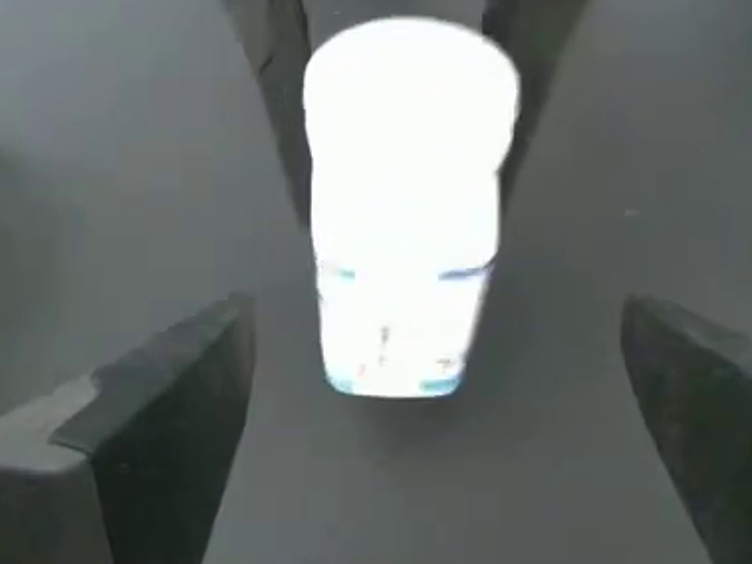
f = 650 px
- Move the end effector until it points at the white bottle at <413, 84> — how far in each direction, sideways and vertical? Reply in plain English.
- The move is 0.3 cm left and 3.8 cm up.
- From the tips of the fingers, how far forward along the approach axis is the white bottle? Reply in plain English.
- That'd be 2.5 cm.
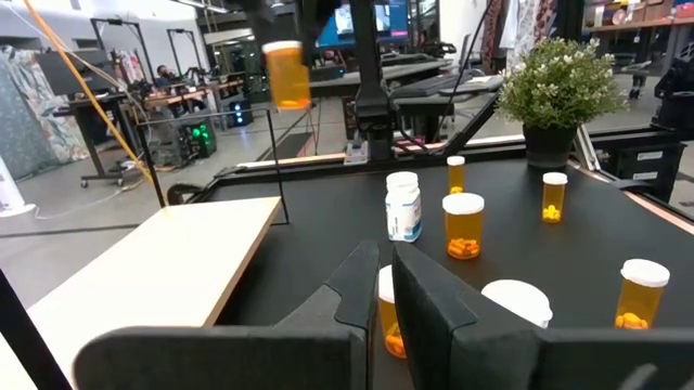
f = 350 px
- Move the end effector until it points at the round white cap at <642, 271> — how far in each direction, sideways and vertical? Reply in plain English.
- The move is 20.7 cm right and 8.4 cm down.
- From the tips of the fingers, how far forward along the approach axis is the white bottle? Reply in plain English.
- That'd be 31.5 cm.
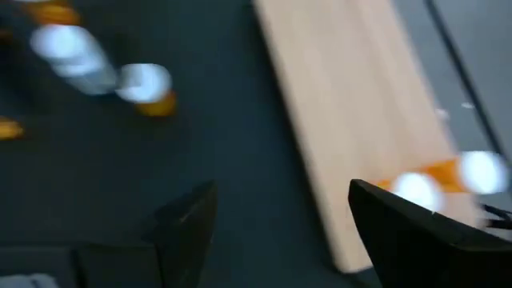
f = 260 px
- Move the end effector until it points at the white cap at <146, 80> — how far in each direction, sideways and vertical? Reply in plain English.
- The move is 13.5 cm left and 2.2 cm up.
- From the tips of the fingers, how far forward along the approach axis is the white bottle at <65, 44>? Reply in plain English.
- That'd be 19.3 cm.
